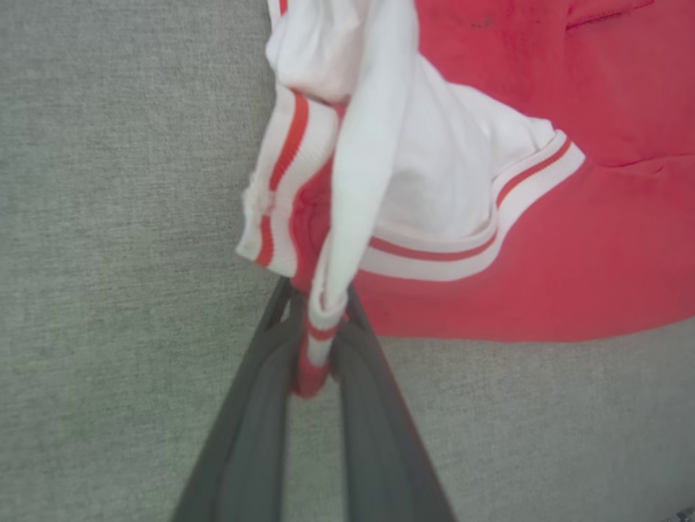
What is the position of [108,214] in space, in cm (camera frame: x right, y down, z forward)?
(-8.5, -1.7, 12.0)

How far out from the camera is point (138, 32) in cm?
13.0

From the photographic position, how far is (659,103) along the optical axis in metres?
0.200

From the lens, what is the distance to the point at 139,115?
0.127 meters

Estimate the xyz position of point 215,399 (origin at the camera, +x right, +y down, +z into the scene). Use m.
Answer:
(-0.048, 0.050, 0.127)

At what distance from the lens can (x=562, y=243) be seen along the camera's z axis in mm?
167

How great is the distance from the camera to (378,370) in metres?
0.069

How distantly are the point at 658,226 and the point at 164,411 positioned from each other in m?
0.242

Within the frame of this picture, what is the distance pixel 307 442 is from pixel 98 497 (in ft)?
0.242

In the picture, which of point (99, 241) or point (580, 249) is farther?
point (580, 249)

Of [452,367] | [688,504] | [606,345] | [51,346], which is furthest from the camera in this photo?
[688,504]

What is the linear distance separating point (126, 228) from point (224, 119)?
0.056 meters

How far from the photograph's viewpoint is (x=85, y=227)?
0.118 meters

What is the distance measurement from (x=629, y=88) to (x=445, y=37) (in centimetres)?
11.6

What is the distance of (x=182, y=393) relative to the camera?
0.124 m

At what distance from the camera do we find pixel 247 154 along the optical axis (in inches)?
5.36

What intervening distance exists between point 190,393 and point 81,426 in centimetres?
3.6

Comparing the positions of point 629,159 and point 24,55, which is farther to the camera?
point 629,159

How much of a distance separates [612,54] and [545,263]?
0.132 m

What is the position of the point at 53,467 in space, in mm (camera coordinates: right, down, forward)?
(-98, 69, 111)

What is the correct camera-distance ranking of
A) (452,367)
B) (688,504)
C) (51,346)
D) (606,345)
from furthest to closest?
(688,504), (606,345), (452,367), (51,346)

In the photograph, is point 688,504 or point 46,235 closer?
point 46,235

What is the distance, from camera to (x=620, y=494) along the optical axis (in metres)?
0.194
